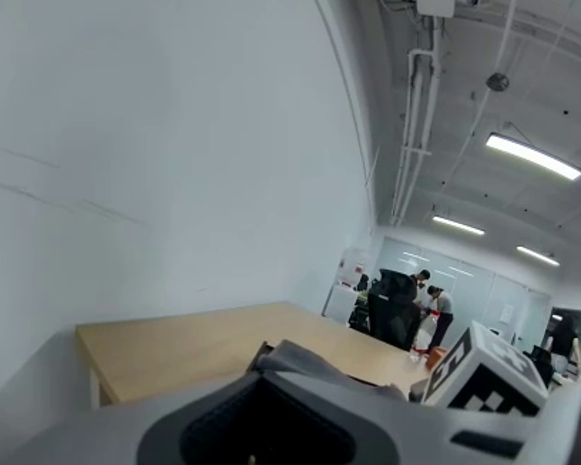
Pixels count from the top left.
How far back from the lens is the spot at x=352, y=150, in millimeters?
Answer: 1679 millimeters
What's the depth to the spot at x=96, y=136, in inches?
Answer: 9.9 inches
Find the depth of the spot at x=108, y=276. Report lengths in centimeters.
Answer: 30.9 centimeters
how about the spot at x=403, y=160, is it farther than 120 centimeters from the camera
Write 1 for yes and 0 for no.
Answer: 1
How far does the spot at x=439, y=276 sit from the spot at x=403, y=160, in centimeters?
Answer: 326.6 centimeters
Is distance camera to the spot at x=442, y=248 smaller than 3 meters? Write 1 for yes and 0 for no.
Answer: 0
